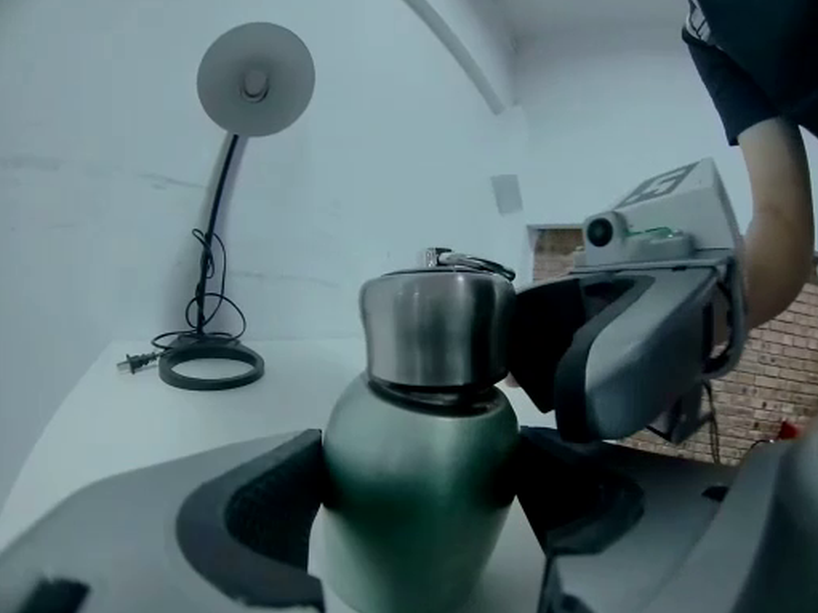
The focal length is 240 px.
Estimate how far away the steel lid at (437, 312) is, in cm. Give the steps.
Physical span ≈ 3.9 cm
Edges: (437, 268), (437, 391)
Span in pixels = 391 − 268 = 123 px
Depth = focal length × physical span ÷ span in pixels = 240 × 3.9 ÷ 123 = 7.6 cm
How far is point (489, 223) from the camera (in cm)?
128.9
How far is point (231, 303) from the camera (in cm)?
40.7
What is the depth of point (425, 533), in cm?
6.8
